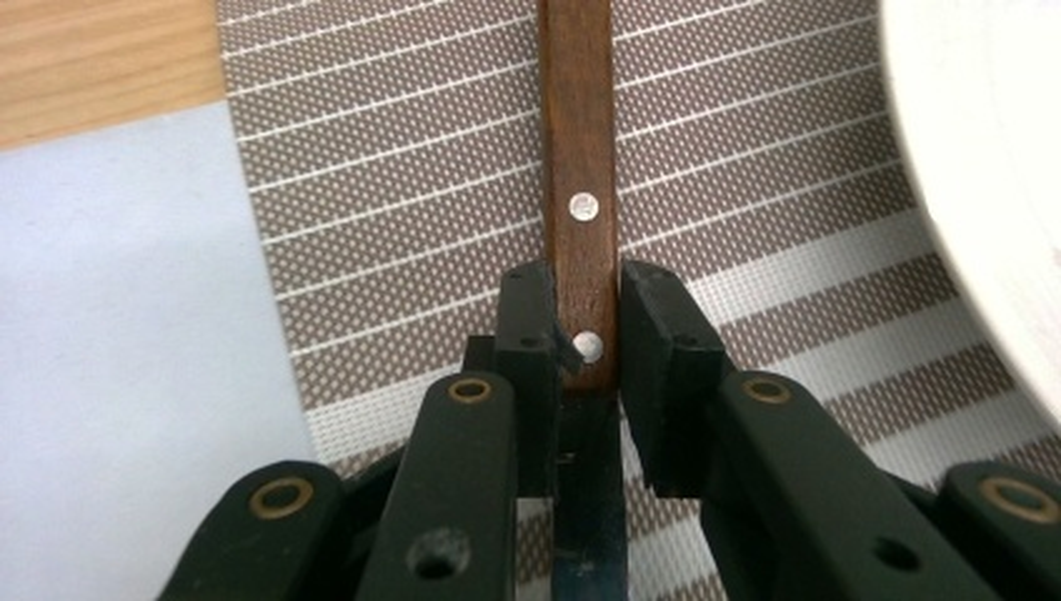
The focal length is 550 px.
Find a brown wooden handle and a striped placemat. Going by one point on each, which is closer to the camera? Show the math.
Brown wooden handle: pixel (584, 121), depth ≈ 9.7 cm
Striped placemat: pixel (384, 86), depth ≈ 12.8 cm
Depths: 9.7 < 12.8
Closer to the camera: brown wooden handle
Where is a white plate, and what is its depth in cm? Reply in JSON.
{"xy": [969, 48], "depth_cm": 10.2}
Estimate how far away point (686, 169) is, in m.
0.13
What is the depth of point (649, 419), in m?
0.08
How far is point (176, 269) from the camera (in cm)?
11.5
